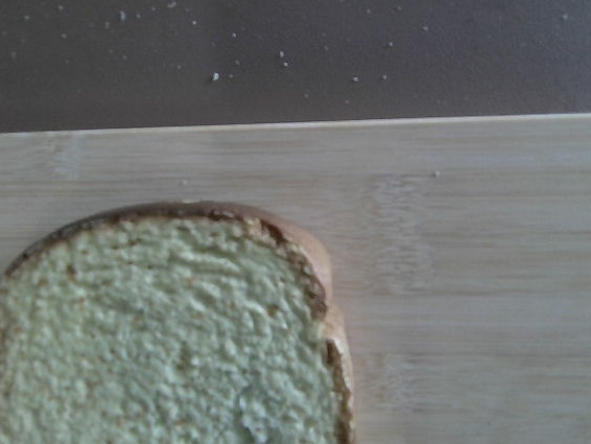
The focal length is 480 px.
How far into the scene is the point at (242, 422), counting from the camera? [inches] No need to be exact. 5 inches
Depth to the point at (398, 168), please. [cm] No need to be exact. 15 centimetres
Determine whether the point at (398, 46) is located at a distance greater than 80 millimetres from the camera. yes
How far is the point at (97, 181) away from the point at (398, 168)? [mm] 97 millimetres
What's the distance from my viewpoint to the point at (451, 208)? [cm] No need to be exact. 15 centimetres
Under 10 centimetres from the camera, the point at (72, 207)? no
